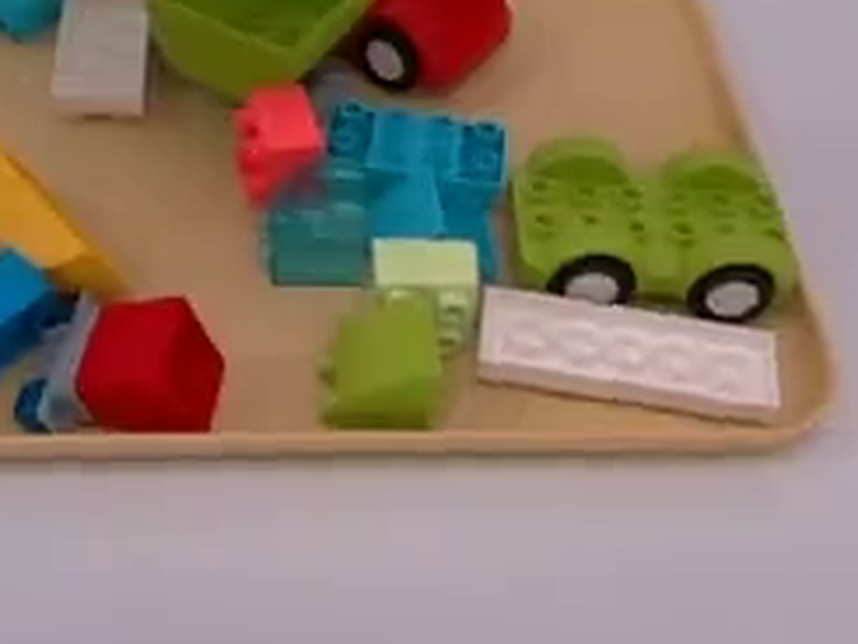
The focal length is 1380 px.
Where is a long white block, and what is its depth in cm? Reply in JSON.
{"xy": [625, 358], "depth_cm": 43.3}
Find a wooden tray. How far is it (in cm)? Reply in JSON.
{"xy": [520, 435], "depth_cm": 41.5}
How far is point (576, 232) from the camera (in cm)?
45.0
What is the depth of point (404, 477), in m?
0.413
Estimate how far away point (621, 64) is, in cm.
55.4
